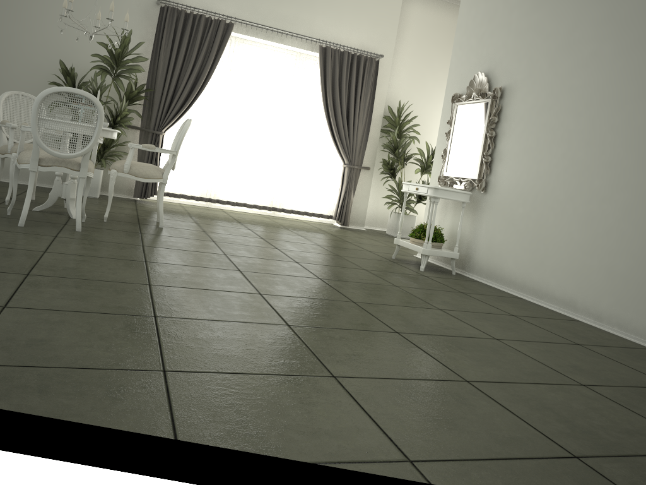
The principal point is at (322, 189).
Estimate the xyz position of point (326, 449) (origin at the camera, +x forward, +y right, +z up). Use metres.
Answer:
(1.50, 0.01, -0.70)

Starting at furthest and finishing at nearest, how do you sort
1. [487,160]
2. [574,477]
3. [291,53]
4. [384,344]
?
1. [291,53]
2. [487,160]
3. [384,344]
4. [574,477]

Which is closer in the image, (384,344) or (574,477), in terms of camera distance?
(574,477)

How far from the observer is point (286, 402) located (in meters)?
1.77

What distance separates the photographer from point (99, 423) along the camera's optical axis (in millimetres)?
1443

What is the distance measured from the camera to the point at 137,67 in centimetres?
683

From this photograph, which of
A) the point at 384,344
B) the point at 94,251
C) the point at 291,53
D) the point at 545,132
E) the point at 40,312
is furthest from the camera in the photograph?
the point at 291,53

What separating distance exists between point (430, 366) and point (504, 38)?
3959 mm

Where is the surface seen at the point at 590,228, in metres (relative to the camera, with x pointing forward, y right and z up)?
(4.09, 1.96, -0.29)

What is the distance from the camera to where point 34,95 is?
7038 millimetres

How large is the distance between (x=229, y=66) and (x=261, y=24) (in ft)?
2.59

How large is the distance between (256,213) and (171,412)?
6821mm

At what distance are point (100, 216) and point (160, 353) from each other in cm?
366

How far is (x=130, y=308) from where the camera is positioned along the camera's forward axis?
250cm

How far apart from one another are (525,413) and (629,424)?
0.42 m

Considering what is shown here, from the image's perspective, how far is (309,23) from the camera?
816 cm

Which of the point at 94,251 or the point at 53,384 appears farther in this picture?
the point at 94,251

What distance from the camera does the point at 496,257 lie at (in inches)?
198

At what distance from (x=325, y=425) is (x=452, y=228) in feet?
14.2

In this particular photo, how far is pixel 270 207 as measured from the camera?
26.5 ft

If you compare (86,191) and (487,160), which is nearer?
(86,191)

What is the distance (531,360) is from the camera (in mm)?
2732

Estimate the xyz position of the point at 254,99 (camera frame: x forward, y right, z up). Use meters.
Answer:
(7.89, -0.97, 1.28)
